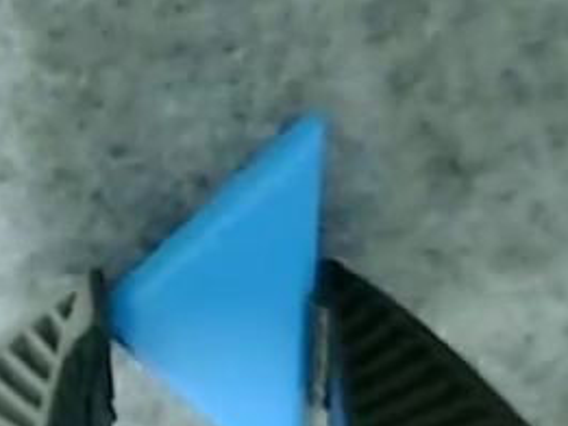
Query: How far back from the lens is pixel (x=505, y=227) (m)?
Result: Estimated at 0.126 metres.
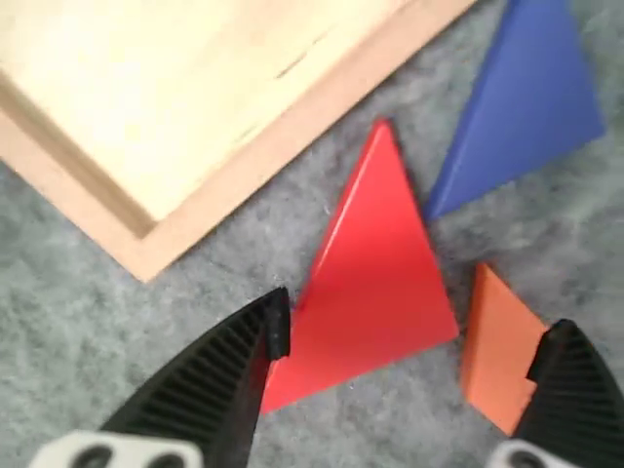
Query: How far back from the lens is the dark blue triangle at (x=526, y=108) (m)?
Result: Estimated at 0.110 metres.
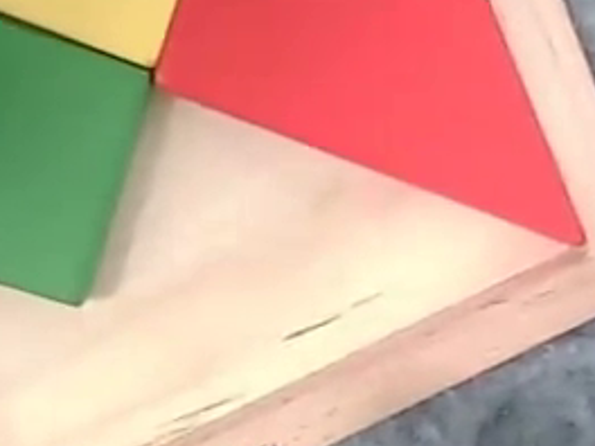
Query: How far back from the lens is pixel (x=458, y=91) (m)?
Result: Estimated at 0.152 metres.
